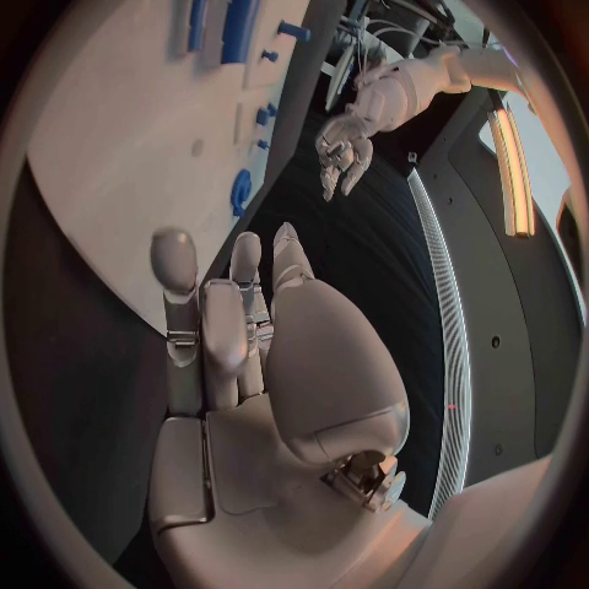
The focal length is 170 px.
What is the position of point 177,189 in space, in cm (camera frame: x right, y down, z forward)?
(-11.6, -8.6, 13.5)

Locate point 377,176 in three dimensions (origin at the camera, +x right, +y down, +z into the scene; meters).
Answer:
(1.063, -1.144, 1.649)

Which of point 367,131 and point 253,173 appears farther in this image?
point 253,173

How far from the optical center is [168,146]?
0.10 meters

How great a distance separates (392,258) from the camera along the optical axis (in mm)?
1171

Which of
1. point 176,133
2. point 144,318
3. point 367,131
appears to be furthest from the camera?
point 367,131

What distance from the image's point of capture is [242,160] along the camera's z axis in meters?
0.25

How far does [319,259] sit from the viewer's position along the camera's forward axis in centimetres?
89.5

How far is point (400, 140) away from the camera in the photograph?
1.93m

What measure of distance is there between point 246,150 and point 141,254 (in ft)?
0.73

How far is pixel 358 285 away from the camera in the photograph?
0.94m

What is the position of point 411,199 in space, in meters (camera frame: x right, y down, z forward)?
(1.928, -1.194, 2.030)

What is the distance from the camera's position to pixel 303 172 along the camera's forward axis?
3.613 ft

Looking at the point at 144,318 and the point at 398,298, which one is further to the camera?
the point at 398,298

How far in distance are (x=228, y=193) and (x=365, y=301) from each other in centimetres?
87.7

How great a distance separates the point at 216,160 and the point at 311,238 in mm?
778

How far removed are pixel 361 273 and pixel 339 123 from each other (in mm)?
830

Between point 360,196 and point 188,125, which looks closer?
point 188,125

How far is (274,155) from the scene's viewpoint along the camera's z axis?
0.44m

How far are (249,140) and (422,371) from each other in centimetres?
144.5

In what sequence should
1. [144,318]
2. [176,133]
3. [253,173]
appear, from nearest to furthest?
[176,133], [144,318], [253,173]

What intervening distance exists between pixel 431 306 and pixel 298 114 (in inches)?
65.89

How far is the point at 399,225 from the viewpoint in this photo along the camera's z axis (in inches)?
56.64
